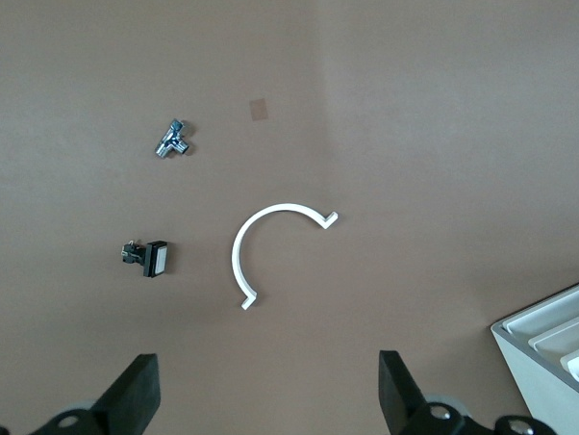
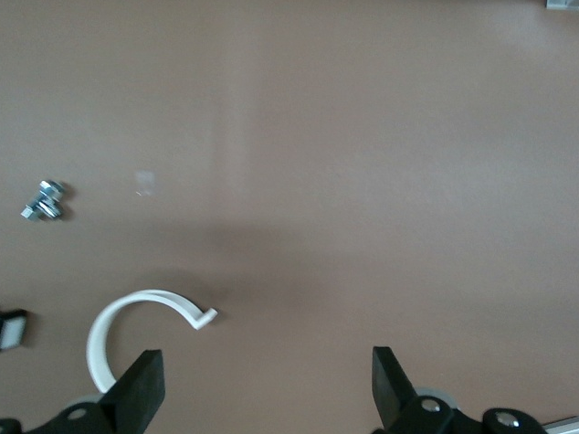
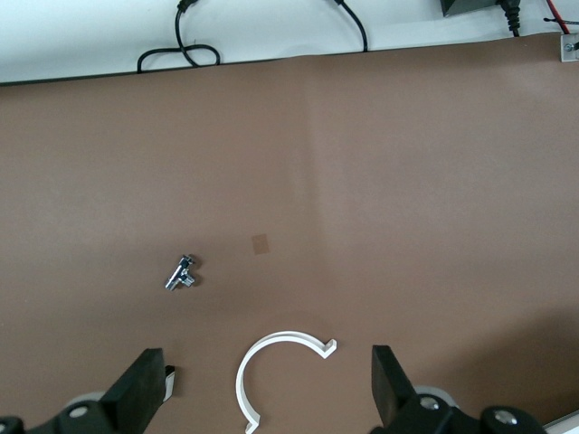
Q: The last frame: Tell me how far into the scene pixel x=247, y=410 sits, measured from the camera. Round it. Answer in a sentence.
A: The depth is 21 inches.
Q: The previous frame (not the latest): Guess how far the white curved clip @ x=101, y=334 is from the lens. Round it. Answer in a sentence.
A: It's roughly 18 inches from the lens.
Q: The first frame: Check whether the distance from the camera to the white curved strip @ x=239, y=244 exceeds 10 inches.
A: Yes.
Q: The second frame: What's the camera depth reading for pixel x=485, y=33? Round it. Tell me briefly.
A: 17 inches from the camera.
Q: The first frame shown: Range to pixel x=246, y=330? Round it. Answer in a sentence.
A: Its depth is about 23 inches.
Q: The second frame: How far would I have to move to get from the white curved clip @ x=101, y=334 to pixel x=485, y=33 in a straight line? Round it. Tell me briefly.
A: Estimated: 24 inches.
